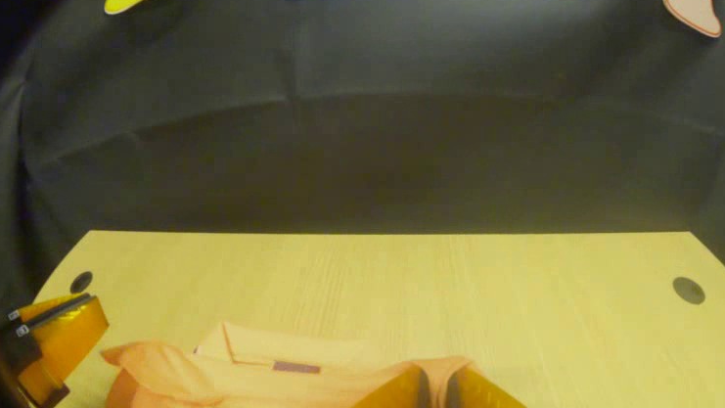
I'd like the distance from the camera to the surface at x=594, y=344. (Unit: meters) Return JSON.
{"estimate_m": 0.186}
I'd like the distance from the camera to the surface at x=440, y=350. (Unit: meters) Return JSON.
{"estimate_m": 0.215}
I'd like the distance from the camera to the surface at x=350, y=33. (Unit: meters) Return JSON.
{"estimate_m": 0.294}
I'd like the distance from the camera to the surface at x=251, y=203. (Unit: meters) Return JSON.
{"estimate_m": 0.404}
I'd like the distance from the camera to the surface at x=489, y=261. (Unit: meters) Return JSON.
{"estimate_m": 0.308}
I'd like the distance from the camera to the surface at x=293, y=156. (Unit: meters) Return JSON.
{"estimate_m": 0.367}
